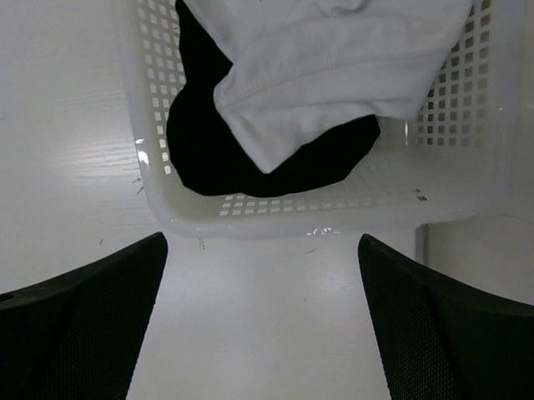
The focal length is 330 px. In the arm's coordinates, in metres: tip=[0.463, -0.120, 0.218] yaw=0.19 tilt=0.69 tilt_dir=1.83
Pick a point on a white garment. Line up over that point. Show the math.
White garment: at (334, 58)
Where the gripper would land: (277, 191)
Gap right in the image ≈ 0.045 m
Gap up in the image ≈ 0.107 m
Image right, in the arm's axes = (cos(yaw), sin(yaw)) = (cos(0.19), sin(0.19)) = (0.982, 0.189)
Image up, in the arm's axes = (-sin(yaw), cos(yaw)) = (-0.189, 0.982)
Move = gap right × image right + gap up × image up = 0.045 × (0.982, 0.189) + 0.107 × (-0.189, 0.982) = (0.024, 0.114) m
Target = tip + move = (0.463, -0.120) + (0.024, 0.114) = (0.487, -0.006) m
Length of the move = √(0.024² + 0.114²) = 0.116 m
Lined up already (within 0.02 m)? 0.116 ≥ 0.02, so no
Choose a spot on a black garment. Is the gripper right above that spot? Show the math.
Black garment: at (209, 150)
Where the gripper would land: (277, 191)
Gap right in the image ≈ -0.058 m
Gap up in the image ≈ 0.034 m
Image right, in the arm's axes = (cos(yaw), sin(yaw)) = (cos(0.19), sin(0.19)) = (0.982, 0.189)
Image up, in the arm's axes = (-sin(yaw), cos(yaw)) = (-0.189, 0.982)
Move = gap right × image right + gap up × image up = -0.058 × (0.982, 0.189) + 0.034 × (-0.189, 0.982) = (-0.063, 0.022) m
Target = tip + move = (0.463, -0.120) + (-0.063, 0.022) = (0.400, -0.098) m
Length of the move = √((-0.063)² + 0.022²) = 0.067 m
Lined up (within 0.02 m)? 0.067 ≥ 0.02, so no
